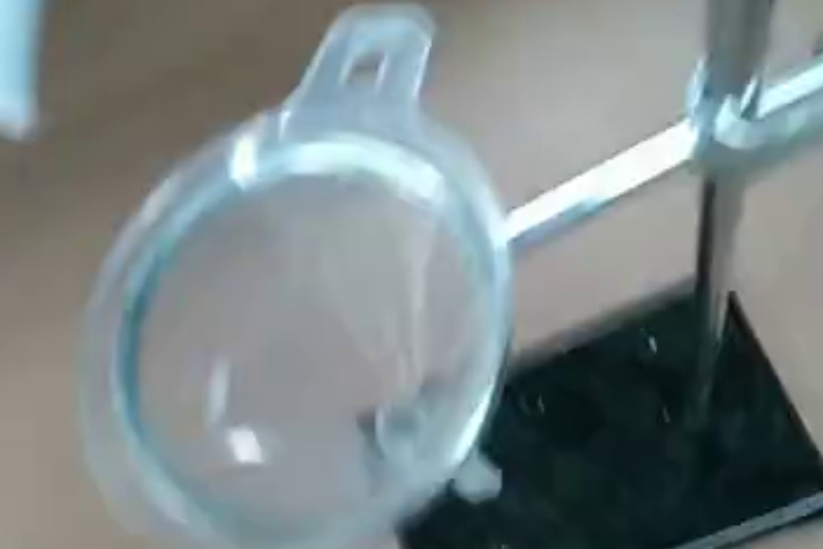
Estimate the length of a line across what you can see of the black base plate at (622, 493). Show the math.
Physical size ≈ 20.1 cm
Edges: (401, 537), (783, 393)
Apparent size = √((783 - 401)² + (537 - 393)²) = 408 px
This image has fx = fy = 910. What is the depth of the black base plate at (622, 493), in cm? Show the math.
Depth = focal length × physical size / apparent size = 910 × 20.1 / 408 = 44.8 cm
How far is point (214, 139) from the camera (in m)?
0.583
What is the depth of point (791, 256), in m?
0.454
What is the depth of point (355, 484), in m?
0.174
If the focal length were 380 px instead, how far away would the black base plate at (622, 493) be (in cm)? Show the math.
Depth = focal length × physical size / apparent size = 380 × 20.1 / 408 = 18.7 cm
